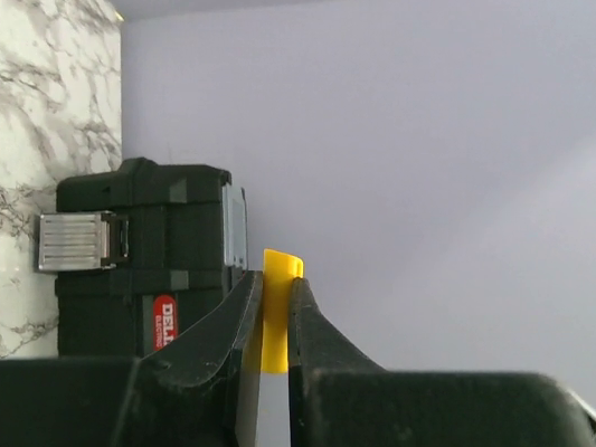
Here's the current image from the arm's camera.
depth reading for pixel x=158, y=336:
19.2 in
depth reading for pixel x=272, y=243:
28.6 in
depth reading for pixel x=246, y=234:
26.2 in
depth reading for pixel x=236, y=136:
29.6 in
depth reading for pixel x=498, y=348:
26.9 in
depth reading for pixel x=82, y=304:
20.1 in
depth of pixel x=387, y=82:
29.3 in
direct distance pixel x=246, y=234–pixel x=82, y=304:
9.8 in
